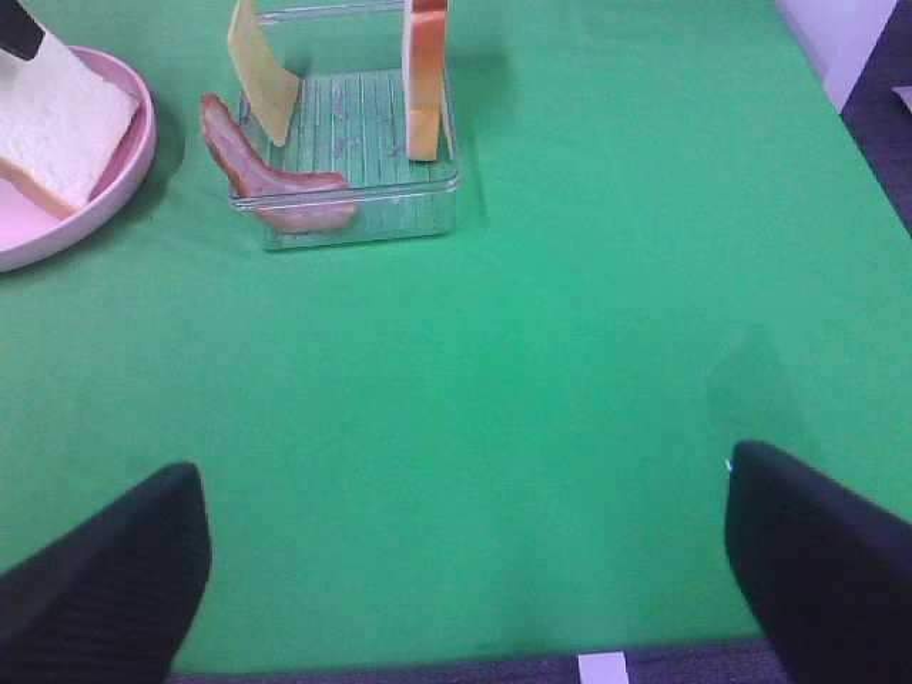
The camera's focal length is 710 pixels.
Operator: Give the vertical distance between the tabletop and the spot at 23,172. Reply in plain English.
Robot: It's 3.2 cm up.
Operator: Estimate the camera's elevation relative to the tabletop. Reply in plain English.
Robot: The camera is at 33.1 cm.
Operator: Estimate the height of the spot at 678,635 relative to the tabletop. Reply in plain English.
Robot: Its height is 0.0 cm.
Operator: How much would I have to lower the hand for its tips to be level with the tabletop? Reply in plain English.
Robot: The tips are 21.5 cm up.
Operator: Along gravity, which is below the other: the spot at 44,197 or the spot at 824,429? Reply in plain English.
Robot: The spot at 824,429 is lower.
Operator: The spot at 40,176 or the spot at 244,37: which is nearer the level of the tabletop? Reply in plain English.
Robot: The spot at 40,176 is lower.
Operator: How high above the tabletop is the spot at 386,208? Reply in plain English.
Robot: It's 2.0 cm up.
